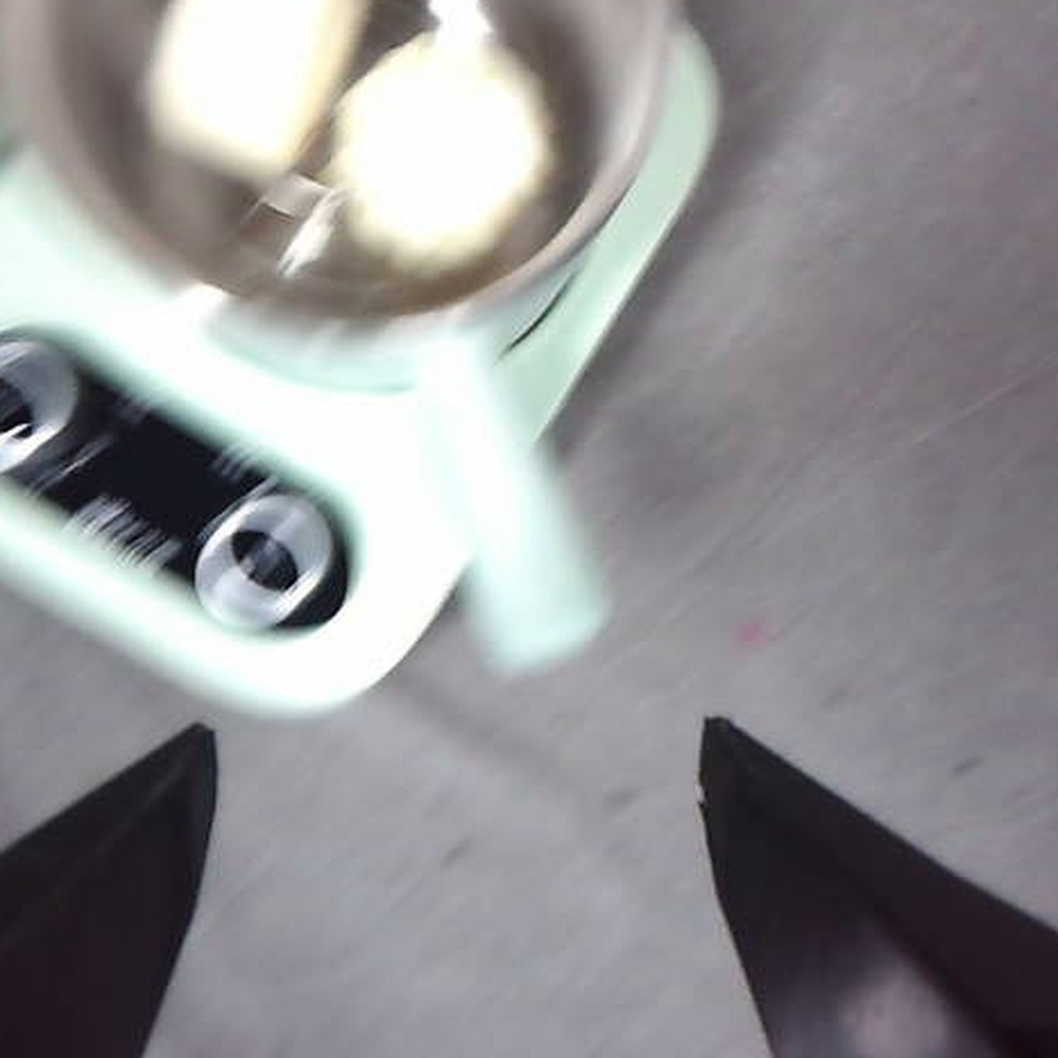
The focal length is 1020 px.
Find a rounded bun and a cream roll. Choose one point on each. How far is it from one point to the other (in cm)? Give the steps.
Rounded bun: pixel (442, 152), depth ≈ 25.4 cm
Cream roll: pixel (248, 60), depth ≈ 25.1 cm
Difference across the image ≈ 5.2 cm
Depth difference = 25.4 - 25.1 = 0.3 cm
Total distance = √(difference across the image² + depth difference²) = √(5.2² + 0.3²) = 5.2 cm
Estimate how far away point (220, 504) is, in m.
0.307
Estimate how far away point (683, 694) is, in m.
0.370
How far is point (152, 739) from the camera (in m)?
0.360
